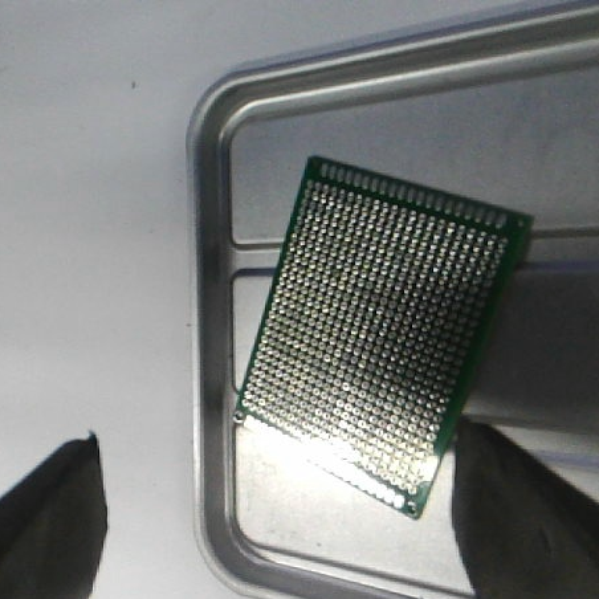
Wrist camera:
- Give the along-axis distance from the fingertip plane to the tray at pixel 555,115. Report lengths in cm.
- 5.5 centimetres
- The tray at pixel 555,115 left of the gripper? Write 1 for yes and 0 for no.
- 0
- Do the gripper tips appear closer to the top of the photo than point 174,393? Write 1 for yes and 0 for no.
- 0
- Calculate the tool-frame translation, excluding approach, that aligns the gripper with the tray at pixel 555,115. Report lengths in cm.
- right by 6.4 centimetres, then up by 5.9 centimetres
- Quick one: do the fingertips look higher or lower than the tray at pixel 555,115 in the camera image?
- lower
